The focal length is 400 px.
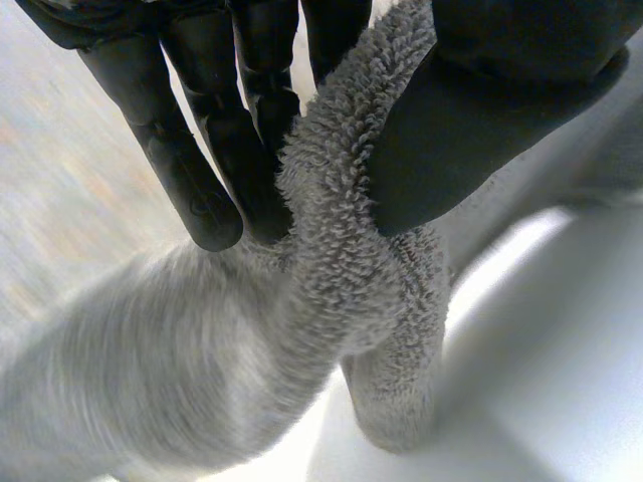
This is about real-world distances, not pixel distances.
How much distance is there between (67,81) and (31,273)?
286mm

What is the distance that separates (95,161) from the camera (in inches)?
22.86

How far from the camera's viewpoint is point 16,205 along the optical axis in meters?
0.570

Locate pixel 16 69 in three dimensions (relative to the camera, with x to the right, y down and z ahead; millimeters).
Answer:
(-440, -251, 562)

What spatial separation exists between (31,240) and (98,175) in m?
0.136

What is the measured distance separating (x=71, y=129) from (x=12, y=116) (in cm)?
8.1

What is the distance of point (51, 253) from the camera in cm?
57.7

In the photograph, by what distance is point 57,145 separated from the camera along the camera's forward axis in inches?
22.57

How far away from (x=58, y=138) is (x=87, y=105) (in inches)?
2.50

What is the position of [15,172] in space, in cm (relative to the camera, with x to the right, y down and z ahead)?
(-44.7, -10.5, 56.9)

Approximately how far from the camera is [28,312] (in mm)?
575

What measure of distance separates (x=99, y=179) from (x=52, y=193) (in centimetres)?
7.0

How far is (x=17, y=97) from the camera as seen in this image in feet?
1.851

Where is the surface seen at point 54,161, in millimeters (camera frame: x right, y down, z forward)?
(-393, -122, 574)

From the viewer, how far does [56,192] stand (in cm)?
57.6

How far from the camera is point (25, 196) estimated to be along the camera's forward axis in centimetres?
57.1

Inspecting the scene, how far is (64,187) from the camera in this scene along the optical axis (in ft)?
1.893

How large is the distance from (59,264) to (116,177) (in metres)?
0.153
